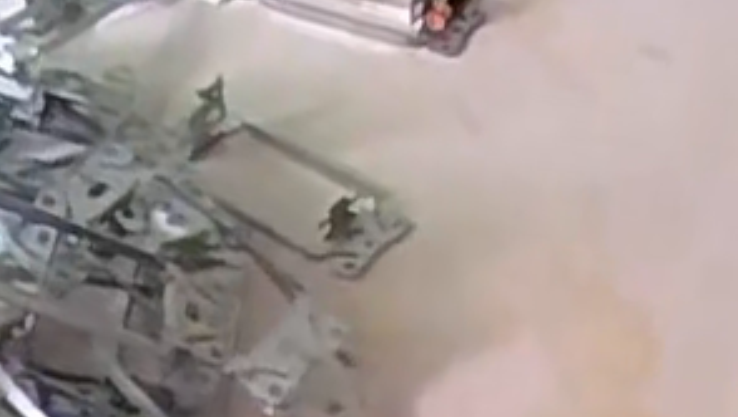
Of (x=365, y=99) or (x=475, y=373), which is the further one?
(x=365, y=99)

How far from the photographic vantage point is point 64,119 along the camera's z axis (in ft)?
1.564

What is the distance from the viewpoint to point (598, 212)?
494 mm

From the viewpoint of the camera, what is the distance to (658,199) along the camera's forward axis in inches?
19.36

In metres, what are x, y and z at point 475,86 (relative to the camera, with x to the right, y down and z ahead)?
(0.041, -0.046, 0.543)

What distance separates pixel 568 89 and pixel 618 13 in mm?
46

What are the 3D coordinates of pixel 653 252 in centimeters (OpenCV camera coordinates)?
(9.6, 1.5, 47.7)

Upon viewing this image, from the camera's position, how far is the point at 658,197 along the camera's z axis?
0.492 meters

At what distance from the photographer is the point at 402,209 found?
1.633 ft

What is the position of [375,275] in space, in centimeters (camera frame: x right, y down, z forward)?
(0.2, 2.2, 47.4)

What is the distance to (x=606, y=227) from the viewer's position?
488 millimetres

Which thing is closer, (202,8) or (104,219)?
(104,219)

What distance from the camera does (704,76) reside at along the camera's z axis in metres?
0.529

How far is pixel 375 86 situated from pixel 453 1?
5.2 centimetres

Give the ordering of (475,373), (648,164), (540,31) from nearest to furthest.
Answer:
(475,373) < (648,164) < (540,31)

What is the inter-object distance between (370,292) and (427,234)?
3.2 cm

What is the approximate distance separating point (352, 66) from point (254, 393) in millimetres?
172

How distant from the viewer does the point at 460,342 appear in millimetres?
457

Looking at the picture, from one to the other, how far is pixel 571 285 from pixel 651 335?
3.2 centimetres

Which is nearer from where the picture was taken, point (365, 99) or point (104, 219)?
point (104, 219)

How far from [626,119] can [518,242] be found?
0.253 feet

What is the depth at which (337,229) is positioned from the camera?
0.488m

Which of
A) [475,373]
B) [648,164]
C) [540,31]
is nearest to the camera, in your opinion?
[475,373]
